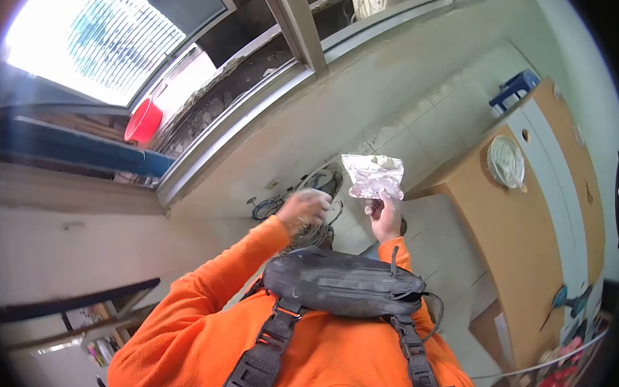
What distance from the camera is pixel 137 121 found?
1.564 meters

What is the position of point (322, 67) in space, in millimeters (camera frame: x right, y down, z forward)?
(40, -374, 566)

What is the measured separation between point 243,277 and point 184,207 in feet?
1.477

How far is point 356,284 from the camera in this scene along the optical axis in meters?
0.263

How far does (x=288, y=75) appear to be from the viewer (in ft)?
1.916

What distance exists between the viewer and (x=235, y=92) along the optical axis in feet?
5.397

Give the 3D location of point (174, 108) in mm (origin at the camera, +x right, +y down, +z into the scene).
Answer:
(-1429, -916, 1845)

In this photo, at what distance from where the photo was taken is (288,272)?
24.4 cm

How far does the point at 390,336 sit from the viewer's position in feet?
0.719

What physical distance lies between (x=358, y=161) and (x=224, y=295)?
17.07 inches

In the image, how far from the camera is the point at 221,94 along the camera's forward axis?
1633 millimetres

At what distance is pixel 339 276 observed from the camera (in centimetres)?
26.9

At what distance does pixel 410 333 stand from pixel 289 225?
0.298 meters

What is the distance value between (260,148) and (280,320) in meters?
0.632

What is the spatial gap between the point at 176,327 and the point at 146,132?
80.16 inches

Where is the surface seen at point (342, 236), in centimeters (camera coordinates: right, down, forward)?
(20.1, 25.9, 128.1)

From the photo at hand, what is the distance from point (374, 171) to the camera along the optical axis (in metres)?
0.529
